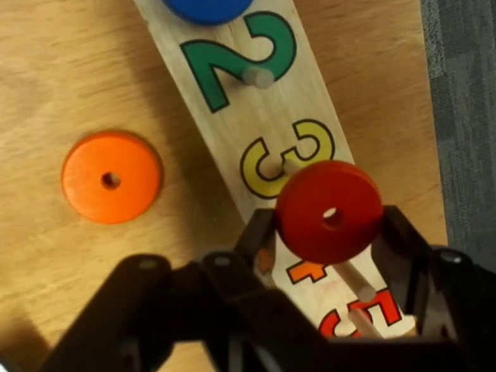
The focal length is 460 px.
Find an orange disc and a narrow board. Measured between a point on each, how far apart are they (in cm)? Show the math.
Orange disc: pixel (112, 172), depth ≈ 18.0 cm
Narrow board: pixel (264, 126), depth ≈ 18.5 cm
Gap across the image ≈ 6.2 cm
Depth gap = 18.5 − 18.0 = 0.5 cm
Total distance = √(gap across the image² + depth gap²) = √(6.2² + 0.5²) = 6.2 cm
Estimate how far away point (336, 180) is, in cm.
15.2
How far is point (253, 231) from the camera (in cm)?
14.5
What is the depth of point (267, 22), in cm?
17.4
